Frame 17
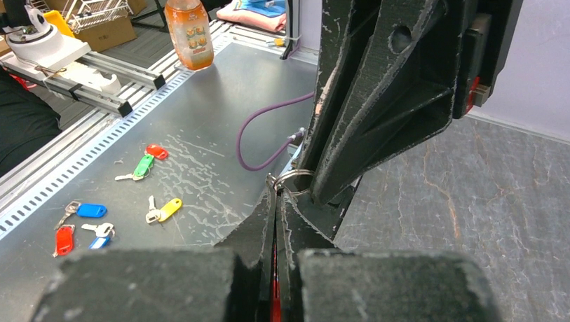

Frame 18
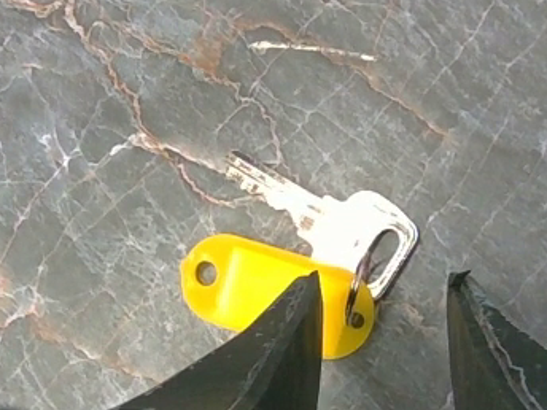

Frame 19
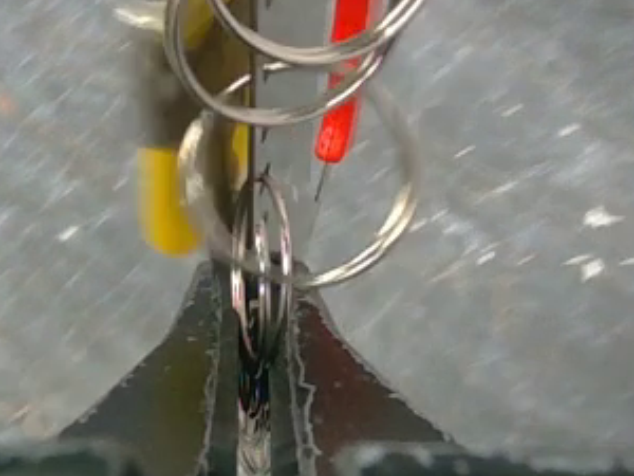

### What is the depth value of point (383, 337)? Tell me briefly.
Maybe 368 mm.

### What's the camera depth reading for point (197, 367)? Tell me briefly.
The depth is 98 mm.

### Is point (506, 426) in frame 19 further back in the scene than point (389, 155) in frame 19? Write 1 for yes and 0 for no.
0

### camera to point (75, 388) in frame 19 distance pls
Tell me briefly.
I'd say 362 mm.

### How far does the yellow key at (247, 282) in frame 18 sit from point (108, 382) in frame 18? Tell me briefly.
43 mm

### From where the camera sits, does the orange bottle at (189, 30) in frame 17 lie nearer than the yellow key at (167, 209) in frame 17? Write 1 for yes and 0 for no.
0

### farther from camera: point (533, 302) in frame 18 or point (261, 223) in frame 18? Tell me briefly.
Point (261, 223) in frame 18 is deeper.

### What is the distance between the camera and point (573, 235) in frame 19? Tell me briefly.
Depth: 387 mm.

